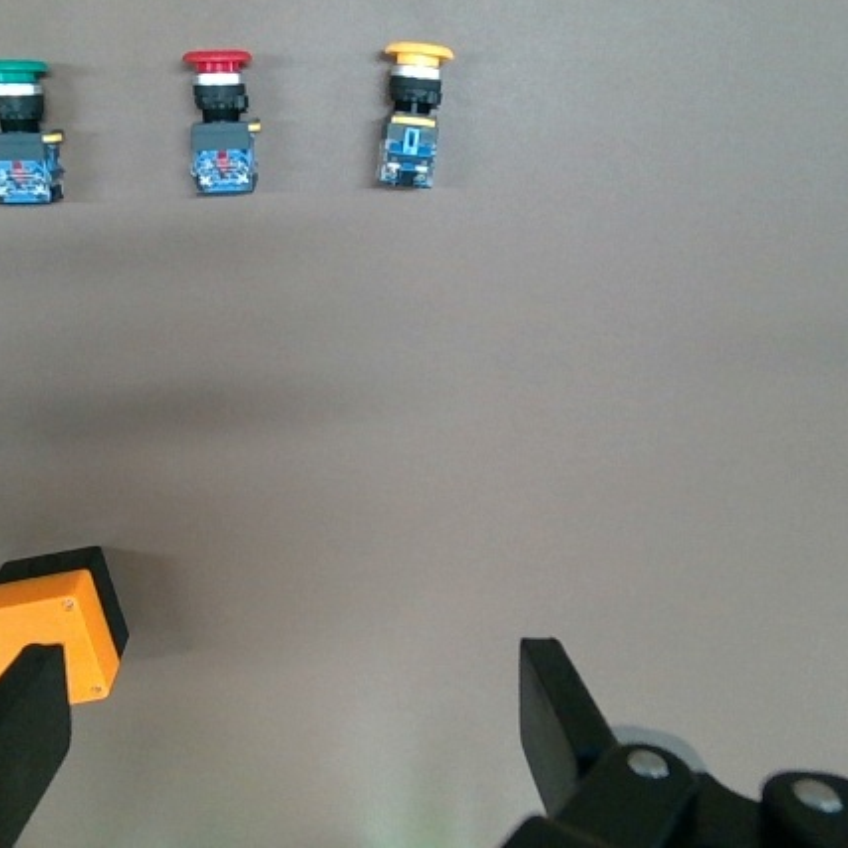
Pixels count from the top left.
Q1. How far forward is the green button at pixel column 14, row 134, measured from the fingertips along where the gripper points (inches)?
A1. 11.1in

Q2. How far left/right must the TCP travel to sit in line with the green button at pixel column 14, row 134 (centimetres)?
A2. left 16.9cm

